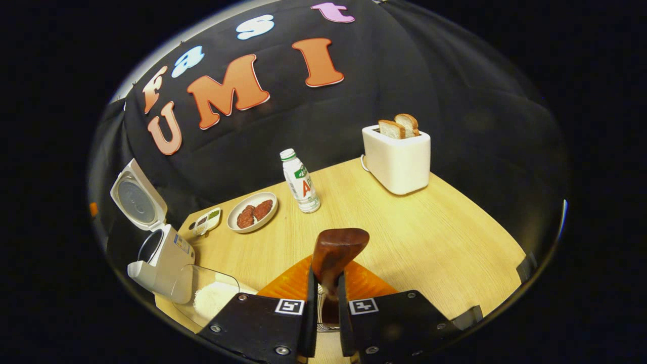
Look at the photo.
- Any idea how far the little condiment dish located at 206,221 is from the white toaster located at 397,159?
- 0.786 meters
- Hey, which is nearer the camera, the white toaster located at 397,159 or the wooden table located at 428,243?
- The wooden table
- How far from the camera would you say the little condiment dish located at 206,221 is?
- 0.578 meters
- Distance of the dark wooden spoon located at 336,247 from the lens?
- 0.084 meters
